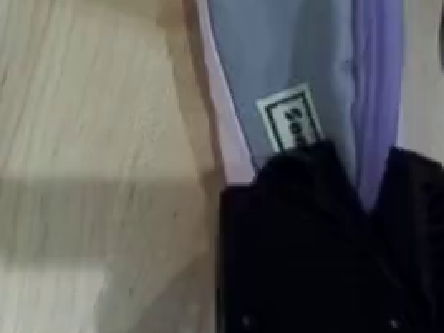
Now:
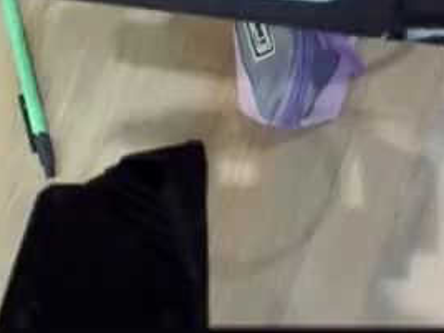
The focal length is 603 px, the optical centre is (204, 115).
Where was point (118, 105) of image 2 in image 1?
[22, 315]
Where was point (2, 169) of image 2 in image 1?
out of view
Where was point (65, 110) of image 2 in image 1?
out of view
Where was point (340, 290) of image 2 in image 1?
out of view
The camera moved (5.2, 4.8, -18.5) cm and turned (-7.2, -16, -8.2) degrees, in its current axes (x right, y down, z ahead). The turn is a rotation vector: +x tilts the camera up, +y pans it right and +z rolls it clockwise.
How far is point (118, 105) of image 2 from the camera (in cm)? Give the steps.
In image 1: (22, 315)
Lens distortion: small
With the camera's turn undone = (22, 315) rotated by (7.2, 16, 8.2) degrees = (179, 212)
Parallax in y = 212 - 105 = 107 px
Pixels from centre = 212 - 115 = 97 px
Depth = (focal length · move down - pixels from centre · move ahead) / parallax = (603 · 4.8 - 97 · (-18.5)) / 107 = (2894.4 - (-1794.5)) / 107 = 4688.9 / 107 = 43.8 cm
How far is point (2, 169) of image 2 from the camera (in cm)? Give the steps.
In image 1: out of view, so can't triangulate
Depth by eye ≈ 43.7 cm
